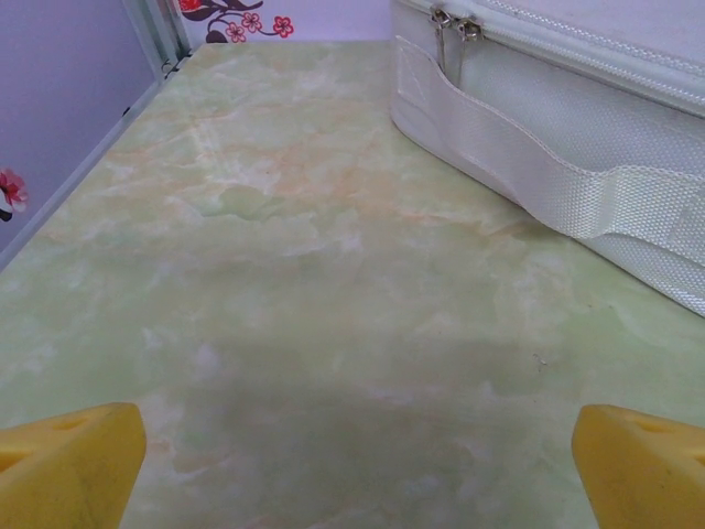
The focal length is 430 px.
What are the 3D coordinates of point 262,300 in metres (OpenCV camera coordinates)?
(-0.042, 0.017, 0.201)

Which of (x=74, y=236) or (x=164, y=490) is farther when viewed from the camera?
(x=74, y=236)

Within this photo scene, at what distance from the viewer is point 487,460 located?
14.8 centimetres

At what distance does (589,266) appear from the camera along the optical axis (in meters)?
0.198

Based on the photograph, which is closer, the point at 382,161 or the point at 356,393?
the point at 356,393

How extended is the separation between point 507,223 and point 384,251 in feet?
0.212

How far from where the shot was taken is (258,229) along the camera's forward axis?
231 millimetres

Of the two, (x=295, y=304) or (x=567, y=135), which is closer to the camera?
(x=567, y=135)

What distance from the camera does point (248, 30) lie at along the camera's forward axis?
1.392ft

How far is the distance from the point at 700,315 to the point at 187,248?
23.7cm

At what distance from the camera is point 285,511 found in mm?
143

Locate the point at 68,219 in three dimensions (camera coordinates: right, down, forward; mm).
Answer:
(-166, -26, 250)

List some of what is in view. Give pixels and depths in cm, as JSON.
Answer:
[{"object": "white box", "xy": [551, 143], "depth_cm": 18.0}]

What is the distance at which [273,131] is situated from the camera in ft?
0.960

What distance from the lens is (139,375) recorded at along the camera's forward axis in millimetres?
180

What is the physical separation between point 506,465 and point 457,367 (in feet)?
0.127

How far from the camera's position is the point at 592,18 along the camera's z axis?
162 millimetres

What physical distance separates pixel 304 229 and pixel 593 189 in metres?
0.134
